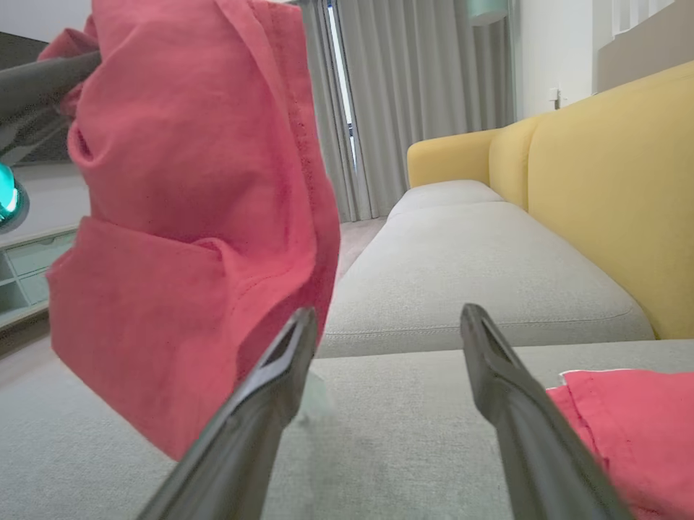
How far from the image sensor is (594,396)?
23.5 cm

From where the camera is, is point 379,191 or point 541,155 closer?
point 541,155

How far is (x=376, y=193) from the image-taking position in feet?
11.958

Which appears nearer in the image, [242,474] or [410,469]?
[242,474]

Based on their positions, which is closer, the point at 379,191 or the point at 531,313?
the point at 531,313

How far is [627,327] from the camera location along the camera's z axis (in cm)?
46.6

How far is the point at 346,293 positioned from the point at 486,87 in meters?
3.179

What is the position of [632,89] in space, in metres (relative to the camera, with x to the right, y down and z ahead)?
(0.543, -0.328, 0.638)

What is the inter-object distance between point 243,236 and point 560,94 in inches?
87.24

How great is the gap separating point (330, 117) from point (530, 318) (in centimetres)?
342.0

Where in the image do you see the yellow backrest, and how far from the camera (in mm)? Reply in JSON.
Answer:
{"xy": [680, 180], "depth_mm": 435}

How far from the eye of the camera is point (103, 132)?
155 millimetres

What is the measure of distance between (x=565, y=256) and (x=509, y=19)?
318.2cm

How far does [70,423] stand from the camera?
1.264 ft

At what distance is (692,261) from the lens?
0.418 metres

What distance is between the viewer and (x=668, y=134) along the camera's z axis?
0.464 metres

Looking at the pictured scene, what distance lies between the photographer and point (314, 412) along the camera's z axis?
31.6 cm

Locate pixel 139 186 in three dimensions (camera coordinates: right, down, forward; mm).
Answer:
(-82, -29, 152)
